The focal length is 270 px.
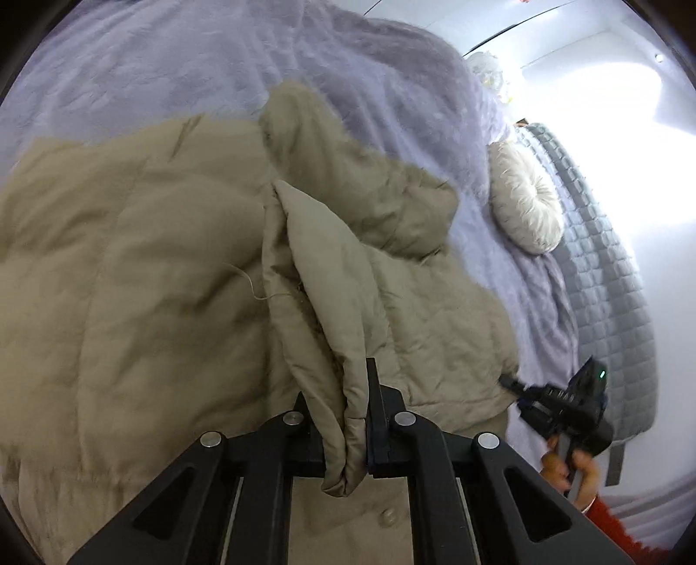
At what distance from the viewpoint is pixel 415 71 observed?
1.366 ft

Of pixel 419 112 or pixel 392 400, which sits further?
pixel 419 112

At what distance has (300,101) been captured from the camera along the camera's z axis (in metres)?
0.17

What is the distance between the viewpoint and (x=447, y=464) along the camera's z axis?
55 millimetres

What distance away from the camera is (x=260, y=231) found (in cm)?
14.4

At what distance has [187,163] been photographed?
0.395 ft

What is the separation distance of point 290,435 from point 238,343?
2.53 inches

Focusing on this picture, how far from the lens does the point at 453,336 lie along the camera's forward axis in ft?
0.76

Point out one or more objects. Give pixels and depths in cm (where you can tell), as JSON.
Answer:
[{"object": "tan quilted jacket", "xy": [152, 283], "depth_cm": 9.7}, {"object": "round cream cushion", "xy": [527, 209], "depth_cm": 56.0}, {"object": "grey quilted cover", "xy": [609, 261]}, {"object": "lilac fleece bed cover", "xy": [174, 65]}]

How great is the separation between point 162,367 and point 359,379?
8.4 cm

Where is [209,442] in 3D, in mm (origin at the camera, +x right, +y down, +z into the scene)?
(-39, 41, 61)

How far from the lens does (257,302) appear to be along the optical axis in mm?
133

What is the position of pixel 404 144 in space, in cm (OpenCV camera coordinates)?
(9.2, -25.5, 38.8)

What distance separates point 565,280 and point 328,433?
3.811 ft

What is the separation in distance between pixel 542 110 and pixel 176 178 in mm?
2111

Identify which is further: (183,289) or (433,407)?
(433,407)

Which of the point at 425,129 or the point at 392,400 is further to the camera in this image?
the point at 425,129

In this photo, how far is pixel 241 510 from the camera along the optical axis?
41 mm
